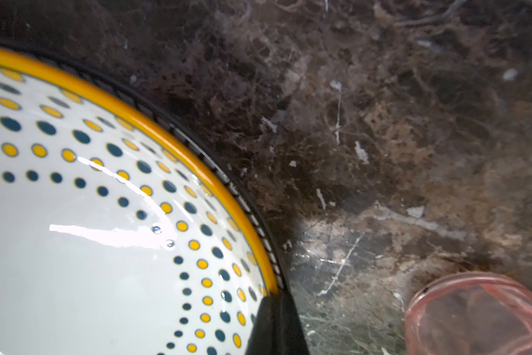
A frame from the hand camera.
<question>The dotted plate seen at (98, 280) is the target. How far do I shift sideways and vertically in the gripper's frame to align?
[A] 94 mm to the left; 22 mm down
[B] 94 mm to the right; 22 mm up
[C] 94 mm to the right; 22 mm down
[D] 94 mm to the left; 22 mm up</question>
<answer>[A] 94 mm to the left; 22 mm down</answer>
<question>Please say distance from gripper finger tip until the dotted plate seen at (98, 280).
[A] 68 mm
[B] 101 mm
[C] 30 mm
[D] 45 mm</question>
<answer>[B] 101 mm</answer>
